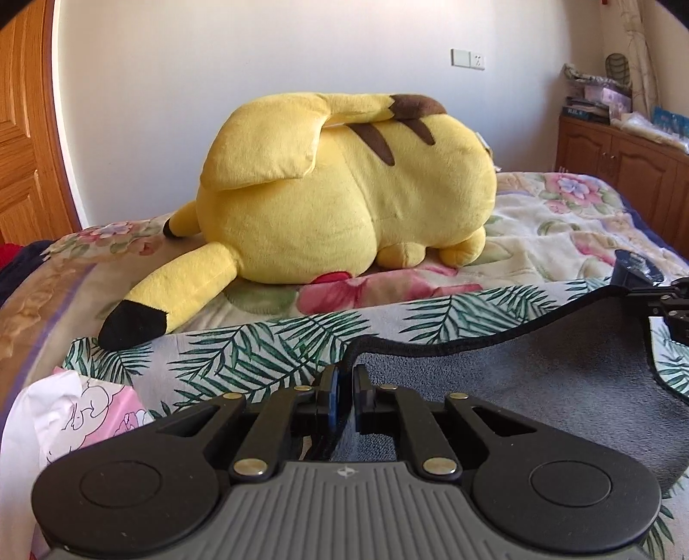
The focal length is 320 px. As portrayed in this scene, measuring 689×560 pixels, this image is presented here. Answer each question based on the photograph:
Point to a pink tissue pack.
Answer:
(82, 414)

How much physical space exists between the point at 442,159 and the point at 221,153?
9.70 inches

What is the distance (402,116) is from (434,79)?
111.7cm

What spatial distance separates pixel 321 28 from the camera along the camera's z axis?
3.133 ft

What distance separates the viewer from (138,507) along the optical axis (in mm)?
40

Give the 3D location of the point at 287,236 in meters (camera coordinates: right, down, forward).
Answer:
(-0.064, -0.064, 0.322)

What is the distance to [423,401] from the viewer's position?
0.09 m

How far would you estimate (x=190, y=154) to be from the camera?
117.6 centimetres

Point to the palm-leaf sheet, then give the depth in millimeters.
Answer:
[267,349], 256 millimeters

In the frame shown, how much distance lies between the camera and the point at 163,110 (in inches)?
40.68

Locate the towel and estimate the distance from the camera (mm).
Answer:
(538, 379), 200 mm

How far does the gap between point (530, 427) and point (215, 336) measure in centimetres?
26.1

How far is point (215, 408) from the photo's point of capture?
0.09m

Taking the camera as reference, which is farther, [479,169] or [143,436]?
[479,169]

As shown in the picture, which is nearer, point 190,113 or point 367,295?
point 367,295

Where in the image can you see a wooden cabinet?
[625,164]

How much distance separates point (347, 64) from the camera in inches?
41.86

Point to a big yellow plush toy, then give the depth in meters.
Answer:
(345, 194), 0.336 meters

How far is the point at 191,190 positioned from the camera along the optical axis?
1.27 m

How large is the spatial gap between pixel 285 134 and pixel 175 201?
127.7 centimetres

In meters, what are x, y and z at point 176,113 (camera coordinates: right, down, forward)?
(-0.738, -0.792, 1.059)

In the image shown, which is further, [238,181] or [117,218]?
[117,218]
